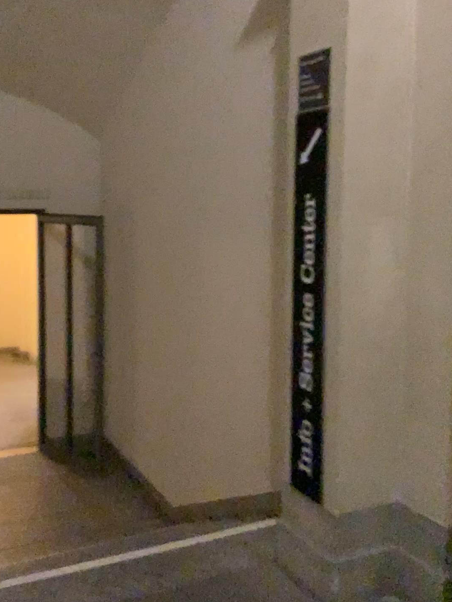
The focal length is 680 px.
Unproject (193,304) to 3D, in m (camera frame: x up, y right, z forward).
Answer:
(-0.03, -0.21, 4.46)

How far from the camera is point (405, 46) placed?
245 cm

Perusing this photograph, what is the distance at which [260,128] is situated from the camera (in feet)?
11.8

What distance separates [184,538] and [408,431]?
1.13 metres

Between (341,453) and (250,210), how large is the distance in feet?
5.14

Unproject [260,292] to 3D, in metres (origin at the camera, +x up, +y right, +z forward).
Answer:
(0.05, 0.18, 3.66)

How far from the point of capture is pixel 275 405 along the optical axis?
3.59 m

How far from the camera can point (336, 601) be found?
8.64ft

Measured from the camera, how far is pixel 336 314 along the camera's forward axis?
2.49 metres

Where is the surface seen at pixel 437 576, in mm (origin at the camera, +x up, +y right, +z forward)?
(-998, 765, 2564)

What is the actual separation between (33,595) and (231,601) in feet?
2.51

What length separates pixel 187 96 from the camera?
4.38 metres

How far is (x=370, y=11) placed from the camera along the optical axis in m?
2.37

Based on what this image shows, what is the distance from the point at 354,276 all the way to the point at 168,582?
1.42 metres

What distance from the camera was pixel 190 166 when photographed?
4394mm

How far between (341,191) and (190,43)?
234 cm

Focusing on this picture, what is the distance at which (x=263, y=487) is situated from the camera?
3789 mm

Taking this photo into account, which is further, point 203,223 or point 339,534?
point 203,223

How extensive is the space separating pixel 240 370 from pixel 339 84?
6.46 ft
